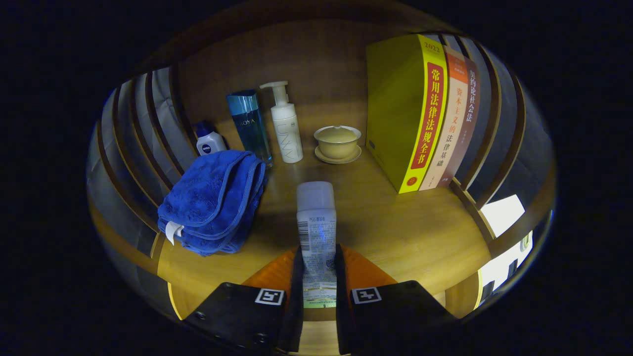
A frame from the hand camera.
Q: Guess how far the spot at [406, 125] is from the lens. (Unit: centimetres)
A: Around 17.6 centimetres.
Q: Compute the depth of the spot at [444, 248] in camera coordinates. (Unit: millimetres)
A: 150 millimetres from the camera.
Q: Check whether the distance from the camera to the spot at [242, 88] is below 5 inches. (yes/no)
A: No
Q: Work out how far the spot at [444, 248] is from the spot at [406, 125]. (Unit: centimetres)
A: Around 19.3 centimetres.
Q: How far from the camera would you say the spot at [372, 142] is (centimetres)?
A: Roughly 30.8 centimetres.
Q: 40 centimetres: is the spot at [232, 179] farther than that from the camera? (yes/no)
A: No
